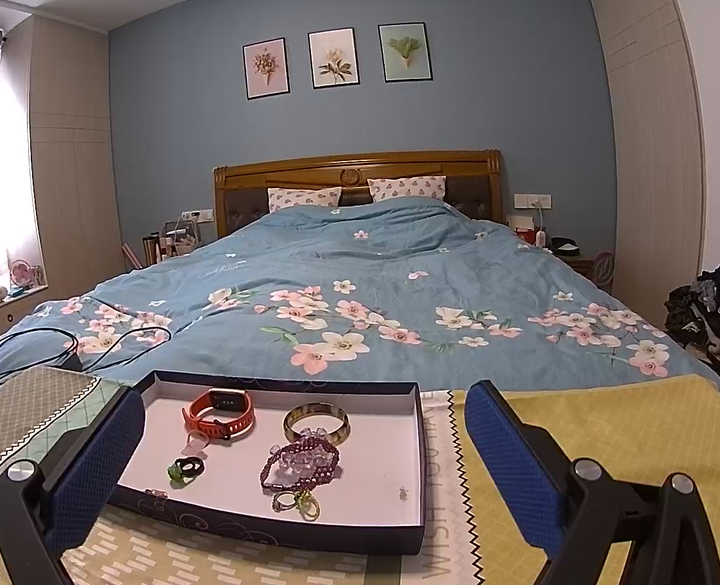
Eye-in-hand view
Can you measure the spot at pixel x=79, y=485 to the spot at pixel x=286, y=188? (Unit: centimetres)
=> 236.8 centimetres
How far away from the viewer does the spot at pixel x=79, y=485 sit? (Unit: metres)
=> 0.062 metres
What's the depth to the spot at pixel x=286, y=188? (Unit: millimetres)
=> 2301 millimetres
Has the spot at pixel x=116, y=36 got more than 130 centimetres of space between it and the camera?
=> yep
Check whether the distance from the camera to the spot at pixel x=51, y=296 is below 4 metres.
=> yep
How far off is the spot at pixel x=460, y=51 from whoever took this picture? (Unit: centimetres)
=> 204.2 centimetres
